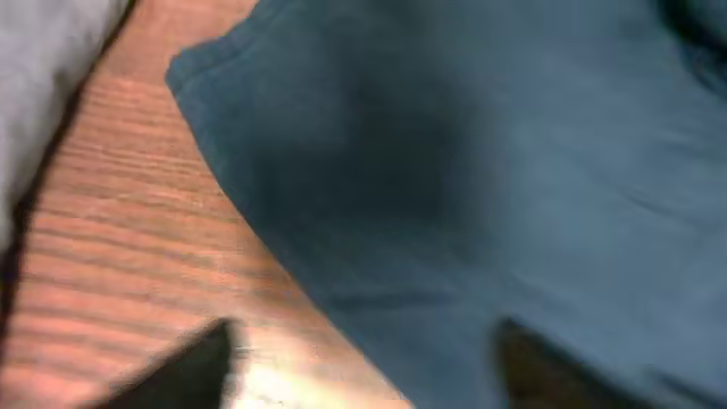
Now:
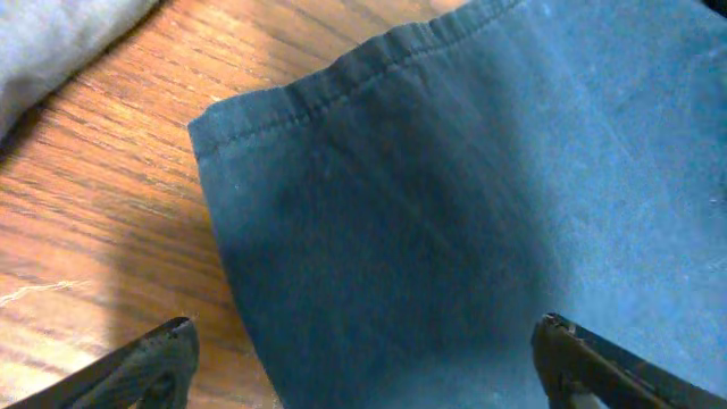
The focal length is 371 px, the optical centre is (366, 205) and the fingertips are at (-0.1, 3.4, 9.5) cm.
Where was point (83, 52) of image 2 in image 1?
[92, 48]
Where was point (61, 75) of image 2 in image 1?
[83, 66]
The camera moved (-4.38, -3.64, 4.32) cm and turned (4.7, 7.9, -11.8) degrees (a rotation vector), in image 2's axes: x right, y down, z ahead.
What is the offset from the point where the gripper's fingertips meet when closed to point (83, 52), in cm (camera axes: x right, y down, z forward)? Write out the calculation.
Match in image 1: (92, 48)
Lens distortion: too large to triangulate
Estimated depth ≈ 9.9 cm
Right of the camera ≈ -7.7 cm
Down from the camera ≈ -4.1 cm
Offset = (right, down, depth) - fingertips = (-7.7, -4.1, 9.9) - (-0.1, 3.4, 9.5) = (-7.6, -7.5, 0.4) cm
Is that point where the fingertips would close? no
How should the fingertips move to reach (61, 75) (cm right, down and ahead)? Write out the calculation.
Match in image 1: (83, 66)
Lens distortion: small
Corrected for the turn = (83, 66) rotated by (-4.7, -7.9, 11.8) degrees = (41, 21)
Disparity in y = 21 - 75 = -54 px
Pixels from centre = 21 - 205 = -184 px
Depth = (focal length × move down - pixels from centre × move ahead) / disparity = (371 × (-3.64) - (-184) × 4.32) / (-54) = (-1350.44 - (-794.88)) / (-54) = -555.56 / (-54) = 10.3 cm
Right of the camera ≈ -8.6 cm
Down from the camera ≈ -3.7 cm
Offset = (right, down, depth) - fingertips = (-8.6, -3.7, 10.3) - (-0.1, 3.4, 9.5) = (-8.5, -7.1, 0.8) cm
Is that point where the fingertips would close? no
